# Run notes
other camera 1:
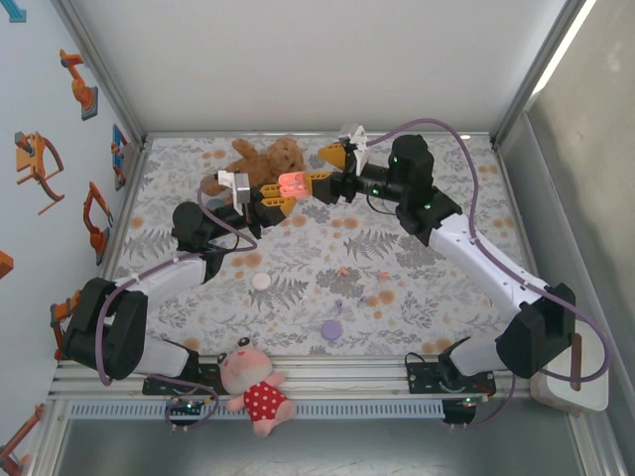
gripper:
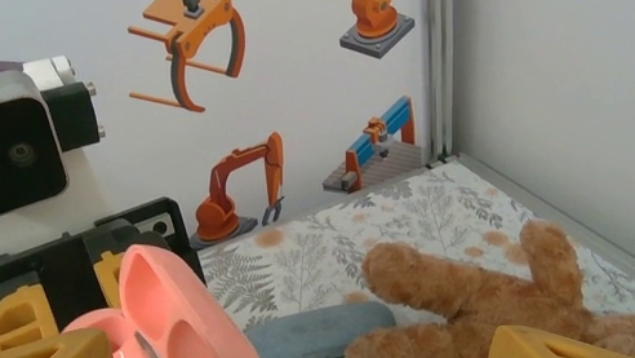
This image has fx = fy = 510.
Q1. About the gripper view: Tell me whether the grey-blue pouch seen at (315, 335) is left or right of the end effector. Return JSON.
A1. {"result": "right"}

